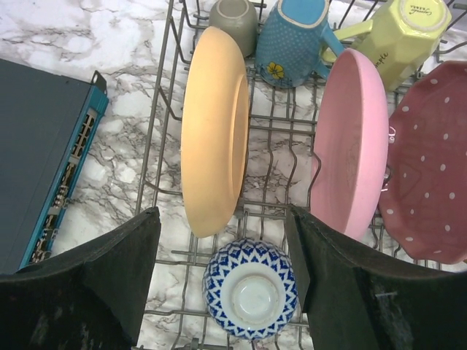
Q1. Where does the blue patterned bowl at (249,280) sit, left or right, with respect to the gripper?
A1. right

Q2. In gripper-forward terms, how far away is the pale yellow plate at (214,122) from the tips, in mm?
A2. about 78 mm

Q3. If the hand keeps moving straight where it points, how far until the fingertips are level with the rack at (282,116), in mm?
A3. about 237 mm

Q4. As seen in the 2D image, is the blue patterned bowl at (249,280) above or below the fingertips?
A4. below

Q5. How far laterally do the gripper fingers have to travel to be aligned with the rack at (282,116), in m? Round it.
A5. 0.07 m right

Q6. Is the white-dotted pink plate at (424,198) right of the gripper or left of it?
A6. right

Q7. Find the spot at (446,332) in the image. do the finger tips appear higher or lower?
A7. higher

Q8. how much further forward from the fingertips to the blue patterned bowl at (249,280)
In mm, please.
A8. about 28 mm

